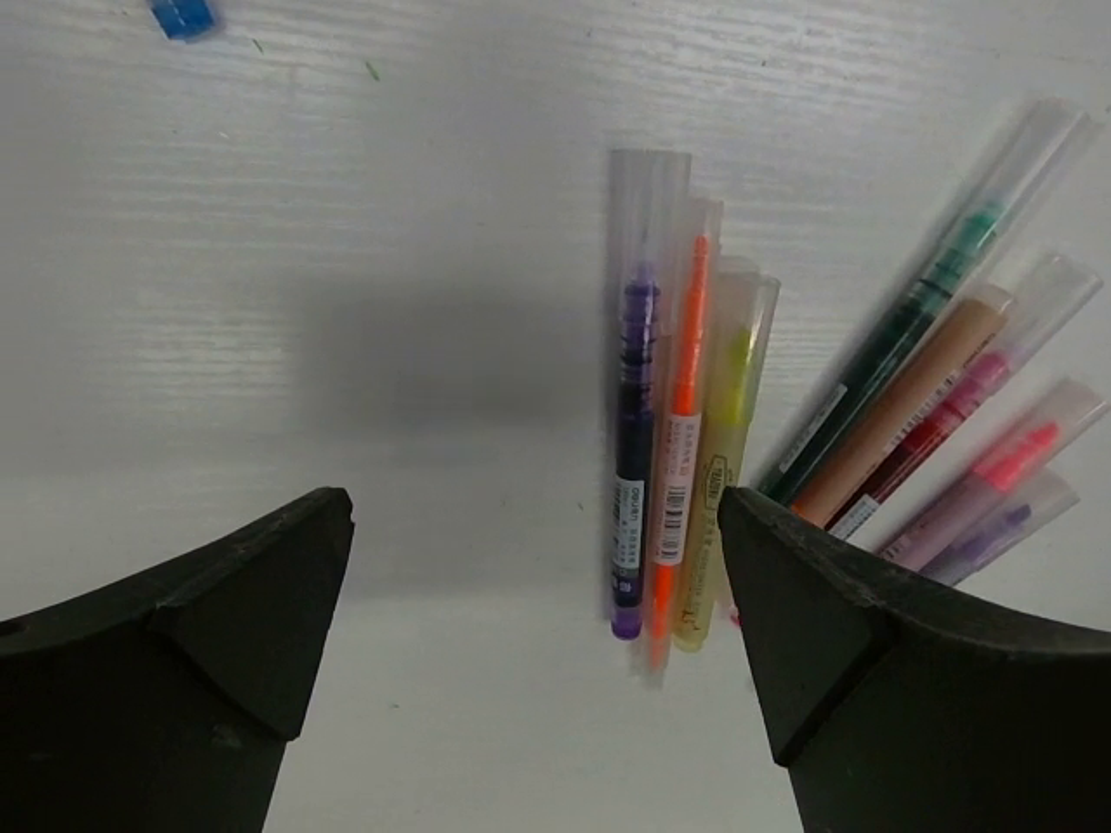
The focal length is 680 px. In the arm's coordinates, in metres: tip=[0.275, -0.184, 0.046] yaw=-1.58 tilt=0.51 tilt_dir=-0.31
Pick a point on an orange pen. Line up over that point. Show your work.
Orange pen: at (688, 368)
Going straight down, the gripper lands at: (517, 436)
Gap right in the picture ≈ 0.045 m
Gap up in the picture ≈ 0.018 m
Picture right, in the arm's axes = (cos(yaw), sin(yaw)) = (cos(-1.58), sin(-1.58)) = (-0.009, -1.000)
Picture up, in the arm's axes = (-sin(yaw), cos(yaw)) = (1.000, -0.009)
Move = gap right * picture right + gap up * picture up = 0.045 * (-0.009, -1.000) + 0.018 * (1.000, -0.009) = (0.018, -0.045) m
Target = tip + move = (0.275, -0.184) + (0.018, -0.045) = (0.293, -0.229) m
Length of the move = sqrt(0.018^2 + (-0.045)^2) = 0.048 m
Lined up already (within 0.02 m)? 0.048 >= 0.02, so no
